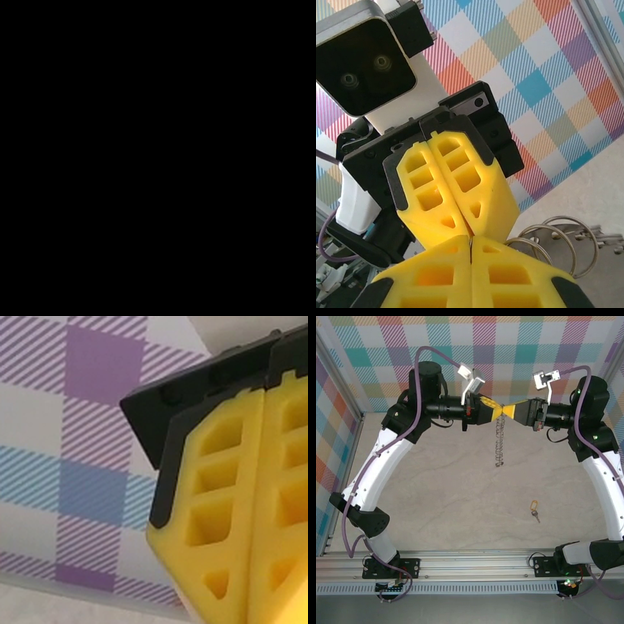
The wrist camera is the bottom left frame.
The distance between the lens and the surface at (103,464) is 74.4 cm.
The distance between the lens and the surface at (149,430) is 16.4 cm.
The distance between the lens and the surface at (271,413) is 11.9 cm.
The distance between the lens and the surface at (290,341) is 13.5 cm.
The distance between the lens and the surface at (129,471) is 74.2 cm.
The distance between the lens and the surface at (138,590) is 84.3 cm.
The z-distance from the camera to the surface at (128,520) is 78.3 cm.
